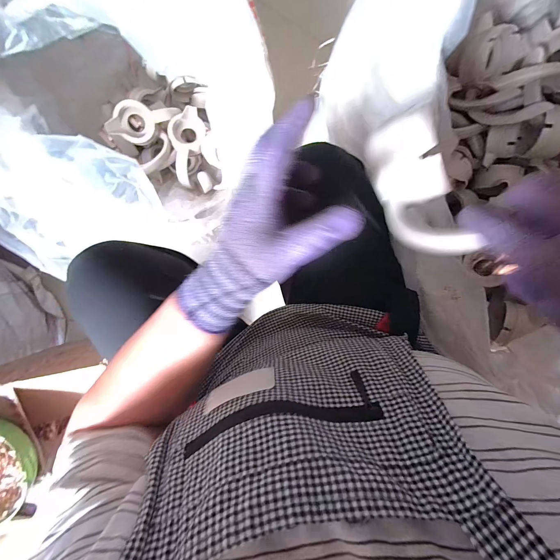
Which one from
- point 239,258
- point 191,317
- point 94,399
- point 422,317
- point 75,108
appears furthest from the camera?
point 75,108

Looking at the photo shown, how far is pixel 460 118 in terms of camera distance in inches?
22.10

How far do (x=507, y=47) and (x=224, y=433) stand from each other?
2.551ft

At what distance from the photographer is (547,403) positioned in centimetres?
35.8

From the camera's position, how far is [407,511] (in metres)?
0.140

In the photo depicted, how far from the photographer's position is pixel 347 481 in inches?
5.90

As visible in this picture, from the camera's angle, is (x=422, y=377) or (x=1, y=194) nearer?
(x=422, y=377)

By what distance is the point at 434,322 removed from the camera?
35.2 centimetres

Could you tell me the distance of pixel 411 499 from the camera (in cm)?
14.6

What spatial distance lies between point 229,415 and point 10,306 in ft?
2.969

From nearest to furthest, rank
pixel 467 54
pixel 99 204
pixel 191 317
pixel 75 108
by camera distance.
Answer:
pixel 191 317 → pixel 467 54 → pixel 99 204 → pixel 75 108

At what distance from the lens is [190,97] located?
2.415 feet

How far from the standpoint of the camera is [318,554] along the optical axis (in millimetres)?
148

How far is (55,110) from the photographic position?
60.2cm

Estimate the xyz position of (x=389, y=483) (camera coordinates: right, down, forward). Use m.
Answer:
(0.063, 0.117, 0.151)

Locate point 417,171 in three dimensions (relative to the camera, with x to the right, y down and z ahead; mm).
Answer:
(127, -100, 242)

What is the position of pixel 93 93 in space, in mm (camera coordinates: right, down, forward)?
(-602, -602, 849)

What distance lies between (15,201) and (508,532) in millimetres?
832

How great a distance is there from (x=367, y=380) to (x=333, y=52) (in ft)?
1.544

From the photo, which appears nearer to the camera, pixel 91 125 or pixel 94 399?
pixel 94 399

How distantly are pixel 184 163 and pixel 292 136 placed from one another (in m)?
0.561

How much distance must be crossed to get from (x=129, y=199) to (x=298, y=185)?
18.66 inches

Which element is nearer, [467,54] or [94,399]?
[94,399]
